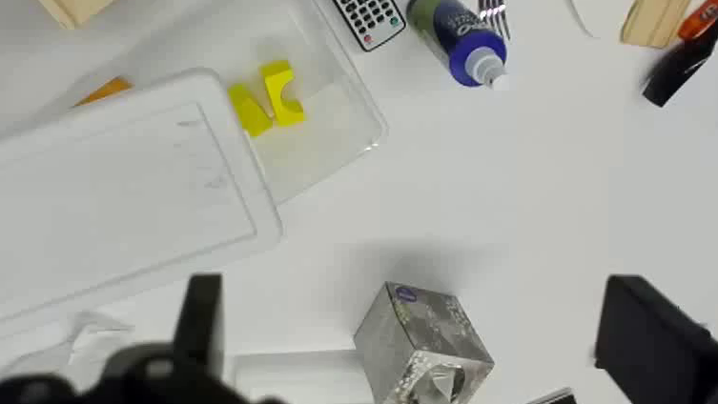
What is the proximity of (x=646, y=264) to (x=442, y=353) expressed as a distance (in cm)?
37.1

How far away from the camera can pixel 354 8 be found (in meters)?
0.701

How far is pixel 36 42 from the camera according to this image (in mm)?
660

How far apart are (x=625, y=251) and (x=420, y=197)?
32.5 cm

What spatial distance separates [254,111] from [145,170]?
0.148 m

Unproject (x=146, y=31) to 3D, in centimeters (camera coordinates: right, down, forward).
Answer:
(-21.1, -17.0, 68.1)

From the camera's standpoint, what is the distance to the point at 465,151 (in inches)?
33.72

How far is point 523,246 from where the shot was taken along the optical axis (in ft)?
3.166

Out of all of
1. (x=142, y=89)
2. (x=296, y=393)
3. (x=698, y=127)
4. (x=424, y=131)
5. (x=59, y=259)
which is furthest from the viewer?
(x=296, y=393)

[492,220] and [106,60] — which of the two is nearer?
[106,60]

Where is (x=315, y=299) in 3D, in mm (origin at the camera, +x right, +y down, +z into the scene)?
(-59, 131, 932)

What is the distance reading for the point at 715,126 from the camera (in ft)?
3.033

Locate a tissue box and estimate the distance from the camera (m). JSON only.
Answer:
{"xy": [426, 349], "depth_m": 0.834}

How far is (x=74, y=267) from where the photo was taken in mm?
668

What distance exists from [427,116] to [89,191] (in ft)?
1.271

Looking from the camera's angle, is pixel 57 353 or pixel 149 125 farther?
pixel 57 353

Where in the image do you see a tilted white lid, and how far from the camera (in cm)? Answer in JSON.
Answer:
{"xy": [83, 201], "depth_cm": 62.9}

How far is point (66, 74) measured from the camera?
68.3cm

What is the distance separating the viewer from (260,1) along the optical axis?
0.693 meters
